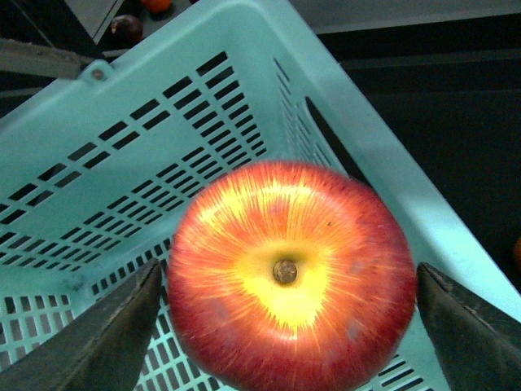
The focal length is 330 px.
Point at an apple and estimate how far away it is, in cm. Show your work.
Location: (326, 235)
Endpoints: (168, 276), (415, 276)
Size in the image = 415 - 168 = 247 px
Real size ≈ 6.7 cm
Distance = focal length × real size / size in the image = 330 × 6.7 / 247 = 9.0 cm
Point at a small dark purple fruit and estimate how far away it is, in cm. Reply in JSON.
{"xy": [126, 29], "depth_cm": 88.0}
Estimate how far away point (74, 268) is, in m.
0.35
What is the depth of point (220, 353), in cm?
8.0
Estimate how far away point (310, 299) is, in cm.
8.2
